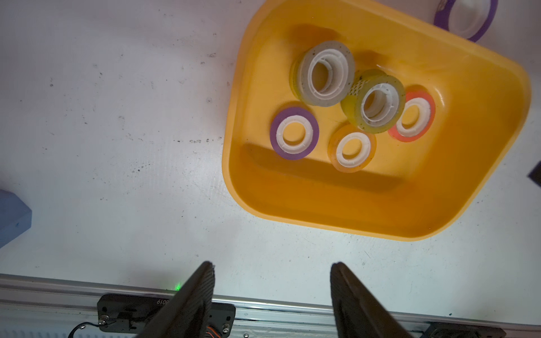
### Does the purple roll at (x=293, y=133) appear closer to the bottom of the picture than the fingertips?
no

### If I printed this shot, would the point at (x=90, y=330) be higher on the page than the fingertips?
no

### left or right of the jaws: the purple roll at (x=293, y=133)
right

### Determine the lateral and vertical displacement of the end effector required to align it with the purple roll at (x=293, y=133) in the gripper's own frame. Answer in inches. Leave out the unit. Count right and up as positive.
[1.0, 1.0]

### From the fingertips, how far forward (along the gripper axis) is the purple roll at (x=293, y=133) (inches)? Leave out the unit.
5.5

